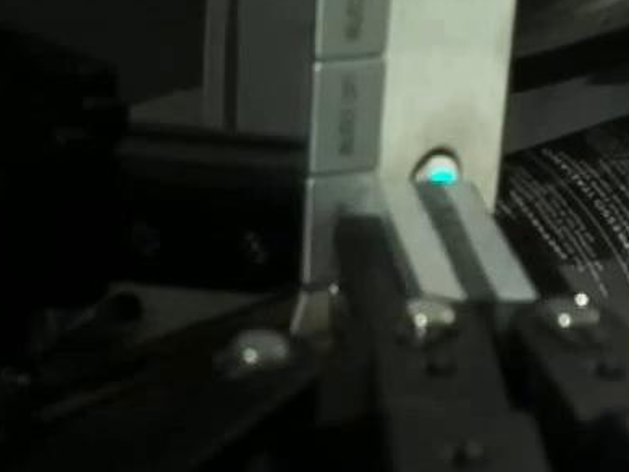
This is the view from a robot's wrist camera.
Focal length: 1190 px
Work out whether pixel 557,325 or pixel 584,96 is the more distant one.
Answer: pixel 584,96
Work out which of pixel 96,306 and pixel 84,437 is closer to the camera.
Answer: pixel 84,437
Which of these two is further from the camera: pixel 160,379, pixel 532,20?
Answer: pixel 532,20
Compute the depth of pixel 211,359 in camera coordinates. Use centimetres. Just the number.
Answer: 11.9
